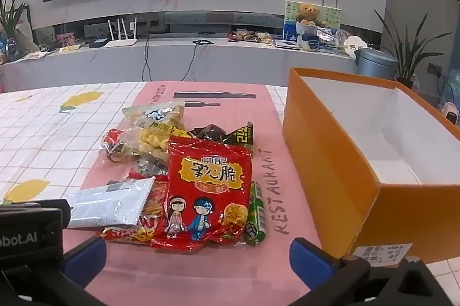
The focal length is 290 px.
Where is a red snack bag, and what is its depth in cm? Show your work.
Location: (210, 175)
Endpoints: (167, 191), (247, 205)
Apparent span = sqrt((247 - 167)^2 + (205 - 191)^2) = 81 px
Real span ≈ 6.8 cm
Depth = focal length * real span / apparent span = 290 * 6.8 / 81 = 24.3 cm
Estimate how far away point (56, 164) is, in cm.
39.8
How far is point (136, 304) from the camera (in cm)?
22.3
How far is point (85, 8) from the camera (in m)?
1.64
